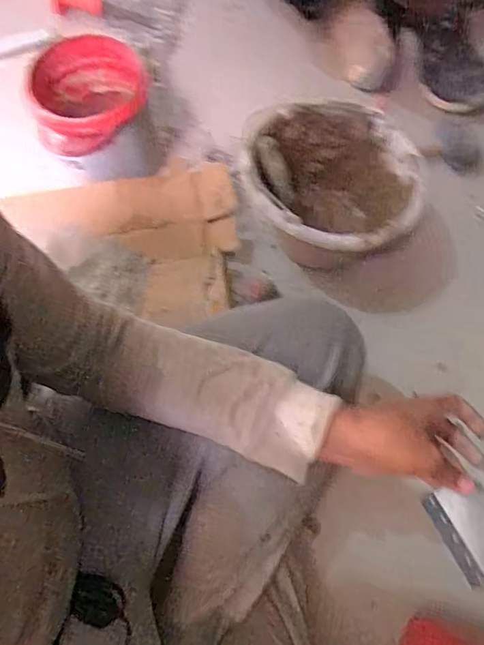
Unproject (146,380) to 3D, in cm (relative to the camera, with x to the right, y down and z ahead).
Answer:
(-8.9, 5.3, 44.6)

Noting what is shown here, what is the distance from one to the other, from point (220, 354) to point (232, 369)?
2.4cm

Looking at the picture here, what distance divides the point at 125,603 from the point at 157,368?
22.9 centimetres

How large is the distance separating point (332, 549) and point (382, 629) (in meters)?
0.110

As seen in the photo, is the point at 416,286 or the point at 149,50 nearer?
the point at 416,286

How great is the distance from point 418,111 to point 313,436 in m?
0.773

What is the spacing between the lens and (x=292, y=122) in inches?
29.20

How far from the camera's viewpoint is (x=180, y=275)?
0.775 metres

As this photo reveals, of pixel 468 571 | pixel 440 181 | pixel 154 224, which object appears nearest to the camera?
pixel 468 571

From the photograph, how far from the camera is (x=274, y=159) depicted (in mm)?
693

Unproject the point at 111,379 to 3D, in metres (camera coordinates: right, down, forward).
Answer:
(-0.120, 0.052, 0.442)

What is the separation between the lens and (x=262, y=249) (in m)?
0.805

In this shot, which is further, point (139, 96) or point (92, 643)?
point (139, 96)

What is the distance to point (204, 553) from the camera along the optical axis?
50.5 cm

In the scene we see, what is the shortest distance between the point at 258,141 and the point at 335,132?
12.9 centimetres

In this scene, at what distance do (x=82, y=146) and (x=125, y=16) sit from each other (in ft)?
1.457

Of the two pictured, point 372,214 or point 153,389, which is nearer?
point 153,389

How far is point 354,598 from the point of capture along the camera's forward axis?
65.0 centimetres

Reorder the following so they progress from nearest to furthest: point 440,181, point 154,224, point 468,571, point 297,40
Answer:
point 468,571, point 154,224, point 440,181, point 297,40

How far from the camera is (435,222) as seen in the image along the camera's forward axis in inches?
33.57

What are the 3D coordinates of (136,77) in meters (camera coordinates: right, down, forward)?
(-0.167, -0.388, 0.762)

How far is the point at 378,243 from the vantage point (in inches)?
25.58

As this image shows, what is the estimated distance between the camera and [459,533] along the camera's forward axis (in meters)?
0.433
